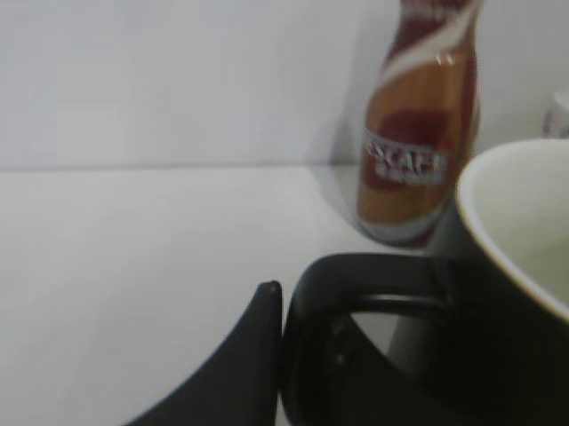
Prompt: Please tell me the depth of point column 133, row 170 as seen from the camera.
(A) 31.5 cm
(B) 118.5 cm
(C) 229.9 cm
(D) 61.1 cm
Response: A

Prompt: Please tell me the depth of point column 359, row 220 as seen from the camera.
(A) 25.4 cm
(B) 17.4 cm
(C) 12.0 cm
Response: A

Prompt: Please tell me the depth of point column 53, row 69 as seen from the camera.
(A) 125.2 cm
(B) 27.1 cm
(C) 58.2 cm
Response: B

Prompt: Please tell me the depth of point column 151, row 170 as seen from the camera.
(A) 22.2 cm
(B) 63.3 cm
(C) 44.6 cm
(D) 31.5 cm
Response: D

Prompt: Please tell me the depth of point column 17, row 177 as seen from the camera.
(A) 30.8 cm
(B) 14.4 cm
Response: A

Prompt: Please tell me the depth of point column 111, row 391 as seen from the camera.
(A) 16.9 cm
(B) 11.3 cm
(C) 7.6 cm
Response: A

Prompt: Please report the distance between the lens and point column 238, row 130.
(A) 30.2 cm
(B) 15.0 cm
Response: A

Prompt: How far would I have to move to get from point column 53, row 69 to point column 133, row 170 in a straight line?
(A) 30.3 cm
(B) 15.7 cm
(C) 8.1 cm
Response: C

